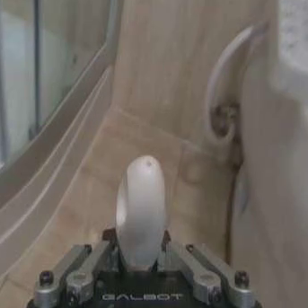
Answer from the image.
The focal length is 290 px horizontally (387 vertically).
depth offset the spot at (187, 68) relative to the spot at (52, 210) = 21.4 cm
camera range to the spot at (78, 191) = 72.3 cm
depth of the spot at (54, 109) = 65.7 cm
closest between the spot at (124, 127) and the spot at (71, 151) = the spot at (71, 151)
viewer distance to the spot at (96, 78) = 83.6 cm
